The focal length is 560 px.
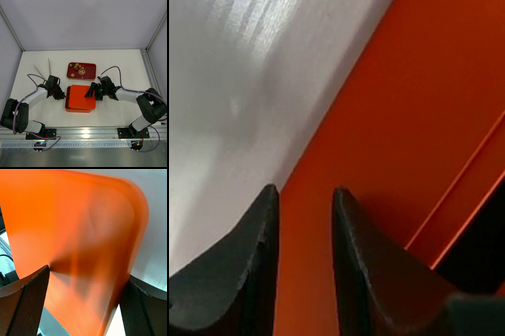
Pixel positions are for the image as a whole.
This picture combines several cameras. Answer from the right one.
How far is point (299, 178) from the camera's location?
6.60 inches

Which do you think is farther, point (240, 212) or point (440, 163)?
point (240, 212)

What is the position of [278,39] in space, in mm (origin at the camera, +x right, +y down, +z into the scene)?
(-15, -33, 141)

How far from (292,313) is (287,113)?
0.06 m

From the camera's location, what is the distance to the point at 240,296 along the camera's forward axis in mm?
81

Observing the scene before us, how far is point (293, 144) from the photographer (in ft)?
0.54

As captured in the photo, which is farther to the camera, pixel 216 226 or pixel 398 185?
pixel 216 226

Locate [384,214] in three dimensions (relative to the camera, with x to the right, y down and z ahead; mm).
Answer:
(11, 11, 137)

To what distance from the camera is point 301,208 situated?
0.17 m

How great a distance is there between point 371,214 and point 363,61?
0.142ft

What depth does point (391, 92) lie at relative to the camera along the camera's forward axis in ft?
0.47

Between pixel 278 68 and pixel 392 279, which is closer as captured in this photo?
pixel 392 279

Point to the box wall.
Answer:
(429, 76)

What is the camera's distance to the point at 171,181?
15.4 cm

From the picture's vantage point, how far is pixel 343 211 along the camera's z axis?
126mm

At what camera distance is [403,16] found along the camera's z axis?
5.66 inches

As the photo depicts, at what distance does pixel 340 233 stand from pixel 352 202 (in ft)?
0.05

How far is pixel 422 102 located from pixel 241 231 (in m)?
0.05
